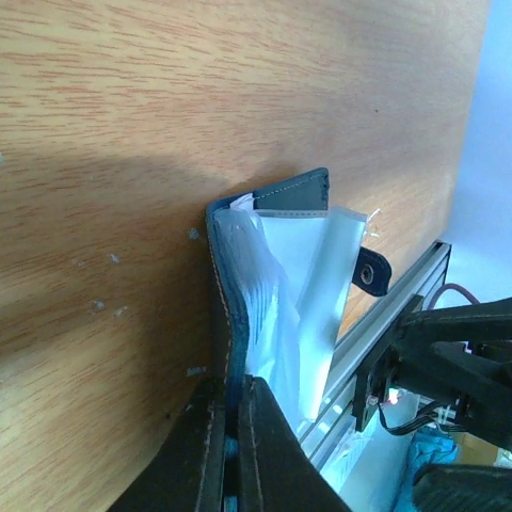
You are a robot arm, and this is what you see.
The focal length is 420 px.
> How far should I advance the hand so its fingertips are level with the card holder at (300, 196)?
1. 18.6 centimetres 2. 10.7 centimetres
2. 10.7 centimetres
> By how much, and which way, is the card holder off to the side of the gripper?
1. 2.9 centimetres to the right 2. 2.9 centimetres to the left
1. 2.9 centimetres to the right
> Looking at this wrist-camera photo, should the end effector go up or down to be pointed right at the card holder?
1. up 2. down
1. up
